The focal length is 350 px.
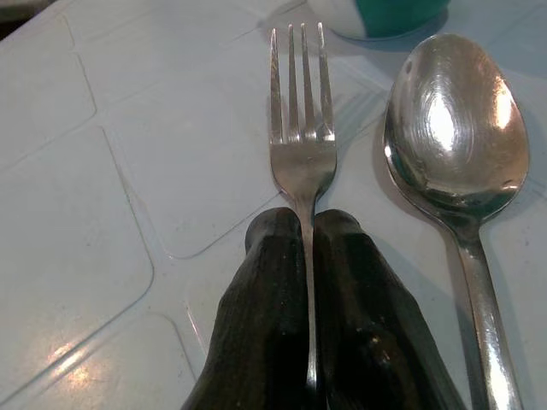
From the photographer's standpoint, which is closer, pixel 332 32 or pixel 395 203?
pixel 395 203

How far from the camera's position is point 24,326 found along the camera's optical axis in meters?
0.11

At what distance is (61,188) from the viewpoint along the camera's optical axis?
5.64 inches

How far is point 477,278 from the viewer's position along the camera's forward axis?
3.44 inches

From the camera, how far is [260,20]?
0.21m

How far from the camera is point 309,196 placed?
4.67 inches

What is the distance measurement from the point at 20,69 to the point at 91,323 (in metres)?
0.20

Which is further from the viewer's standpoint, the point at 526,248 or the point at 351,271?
the point at 526,248

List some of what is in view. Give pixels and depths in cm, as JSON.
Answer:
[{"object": "fork", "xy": [303, 162], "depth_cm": 12.9}]

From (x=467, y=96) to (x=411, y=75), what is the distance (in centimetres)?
1.9

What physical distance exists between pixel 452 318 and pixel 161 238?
90mm

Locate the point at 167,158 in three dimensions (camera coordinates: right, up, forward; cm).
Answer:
(-4.3, 1.7, 14.3)

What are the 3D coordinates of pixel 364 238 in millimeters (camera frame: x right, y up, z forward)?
(22, -10, 84)

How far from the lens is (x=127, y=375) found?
9.2 centimetres

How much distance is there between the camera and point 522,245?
0.10m

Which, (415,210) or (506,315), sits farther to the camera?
(415,210)

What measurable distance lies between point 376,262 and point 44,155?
157 mm

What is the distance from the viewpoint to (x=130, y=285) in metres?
0.11
